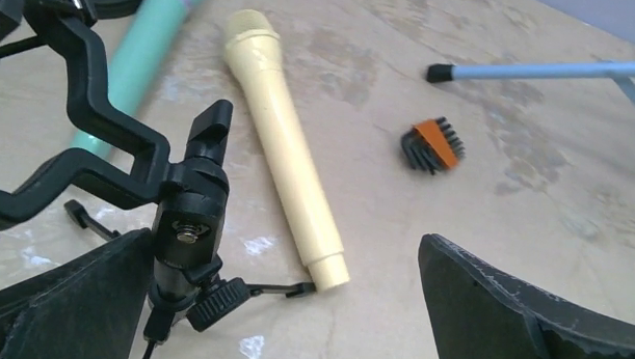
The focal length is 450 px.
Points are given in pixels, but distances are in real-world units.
Please compute the straight-line distance between the point at (574,285) and the point at (67,250).
41.1 centimeters.

Tell me the distance from the camera to the point at (574,285).
40.5 centimeters.

What's the camera depth reading for the point at (67,250)?
28.1 centimeters.

Range to the point at (160,147)?
14.8 centimeters.

So how far is the point at (160,147) from the point at (150,111)?
21.4 centimeters.

More than 20 centimeters between the camera and the point at (150,111)? Yes or no?
Yes.

